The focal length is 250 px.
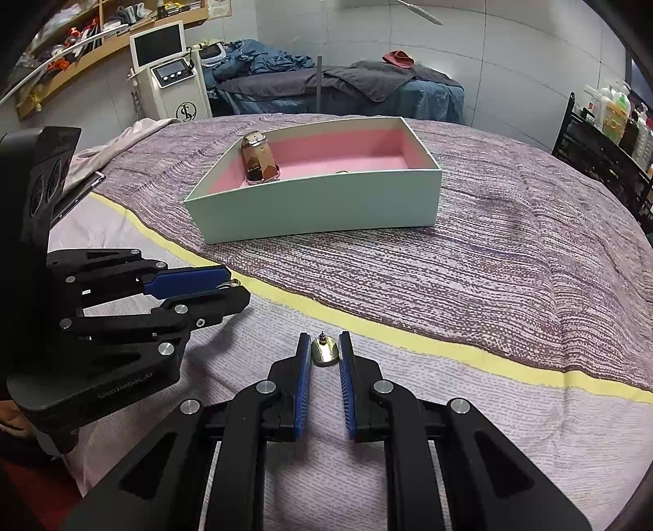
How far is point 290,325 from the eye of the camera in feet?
0.47

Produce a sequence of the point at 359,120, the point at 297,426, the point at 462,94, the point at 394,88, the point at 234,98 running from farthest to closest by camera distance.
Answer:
1. the point at 234,98
2. the point at 462,94
3. the point at 394,88
4. the point at 359,120
5. the point at 297,426

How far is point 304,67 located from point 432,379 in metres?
1.98

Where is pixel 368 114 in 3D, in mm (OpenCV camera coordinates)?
(147, -557, 735)

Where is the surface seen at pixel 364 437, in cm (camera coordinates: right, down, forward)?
(1.1, 4.8, 6.3)

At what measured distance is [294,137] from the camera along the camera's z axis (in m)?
0.27

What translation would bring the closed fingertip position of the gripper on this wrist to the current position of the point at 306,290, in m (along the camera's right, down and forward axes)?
(-0.014, -0.027, 0.030)

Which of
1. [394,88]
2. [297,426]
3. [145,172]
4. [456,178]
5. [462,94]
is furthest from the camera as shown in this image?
[462,94]

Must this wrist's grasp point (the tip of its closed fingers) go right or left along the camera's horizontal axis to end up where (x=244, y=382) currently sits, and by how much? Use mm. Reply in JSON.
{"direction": "left", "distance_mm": 45}

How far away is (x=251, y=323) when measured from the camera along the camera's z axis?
14.7cm

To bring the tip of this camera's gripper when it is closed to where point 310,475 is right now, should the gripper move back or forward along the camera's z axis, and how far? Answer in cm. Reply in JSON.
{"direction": "back", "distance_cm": 4.5}

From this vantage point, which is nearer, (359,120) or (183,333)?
(183,333)

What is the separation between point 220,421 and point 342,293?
10.6 cm

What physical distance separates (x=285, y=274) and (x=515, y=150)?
15.29 inches

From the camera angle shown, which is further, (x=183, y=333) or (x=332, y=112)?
(x=332, y=112)

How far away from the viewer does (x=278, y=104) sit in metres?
1.00

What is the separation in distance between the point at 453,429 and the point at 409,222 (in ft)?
0.51

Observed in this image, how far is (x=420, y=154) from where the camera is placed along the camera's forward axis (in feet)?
0.61

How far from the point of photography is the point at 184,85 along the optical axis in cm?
93.9

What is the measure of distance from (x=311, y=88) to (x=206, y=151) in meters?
0.69

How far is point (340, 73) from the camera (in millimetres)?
688

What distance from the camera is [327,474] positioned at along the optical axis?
8.5 centimetres

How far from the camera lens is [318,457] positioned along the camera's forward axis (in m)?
0.09

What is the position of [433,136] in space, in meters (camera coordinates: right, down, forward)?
(0.160, -0.208, 0.308)

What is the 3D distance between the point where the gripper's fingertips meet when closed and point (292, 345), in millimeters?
20

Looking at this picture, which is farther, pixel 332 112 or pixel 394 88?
pixel 332 112

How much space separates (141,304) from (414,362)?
8.02 inches
